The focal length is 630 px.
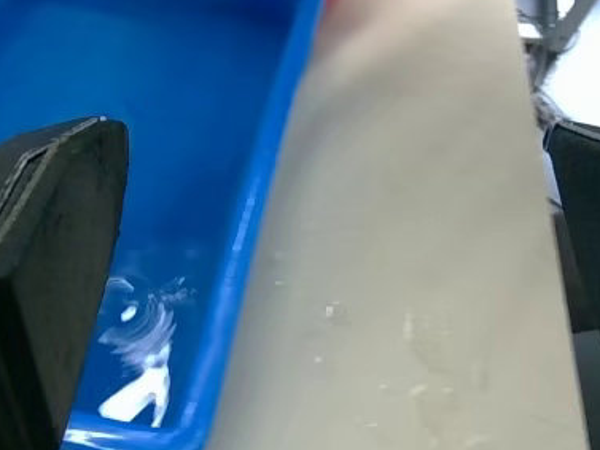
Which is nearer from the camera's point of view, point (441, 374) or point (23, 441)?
point (23, 441)

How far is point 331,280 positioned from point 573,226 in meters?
0.210

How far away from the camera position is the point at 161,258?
0.265 metres

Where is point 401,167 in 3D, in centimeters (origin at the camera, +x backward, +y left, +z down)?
(-34.8, -5.7, -3.2)

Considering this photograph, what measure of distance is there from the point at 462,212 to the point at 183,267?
0.506 ft

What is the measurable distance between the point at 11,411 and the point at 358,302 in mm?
237

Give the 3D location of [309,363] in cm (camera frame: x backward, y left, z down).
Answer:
(-27.5, -0.4, 5.9)

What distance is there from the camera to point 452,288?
30.7 centimetres

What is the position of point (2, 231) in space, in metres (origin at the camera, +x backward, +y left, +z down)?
(-0.062, 0.029, 0.001)

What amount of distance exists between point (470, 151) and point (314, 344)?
155 millimetres

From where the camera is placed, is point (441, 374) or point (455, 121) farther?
point (455, 121)

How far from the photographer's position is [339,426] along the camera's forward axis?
26.1cm

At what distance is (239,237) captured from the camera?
220 mm

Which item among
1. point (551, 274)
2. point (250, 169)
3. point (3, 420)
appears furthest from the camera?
point (551, 274)

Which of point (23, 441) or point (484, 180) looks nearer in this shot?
point (23, 441)

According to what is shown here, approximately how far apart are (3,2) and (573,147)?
1.092 ft

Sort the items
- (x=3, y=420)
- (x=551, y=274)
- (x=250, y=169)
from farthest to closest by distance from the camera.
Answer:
(x=551, y=274)
(x=250, y=169)
(x=3, y=420)

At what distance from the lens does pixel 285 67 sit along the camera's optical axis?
269 millimetres

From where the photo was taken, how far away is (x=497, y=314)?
30.2 cm

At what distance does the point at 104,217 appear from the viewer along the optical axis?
8.7 cm

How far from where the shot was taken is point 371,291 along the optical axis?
0.986 ft

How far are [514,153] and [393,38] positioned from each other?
11.7cm

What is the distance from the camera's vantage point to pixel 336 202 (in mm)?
328
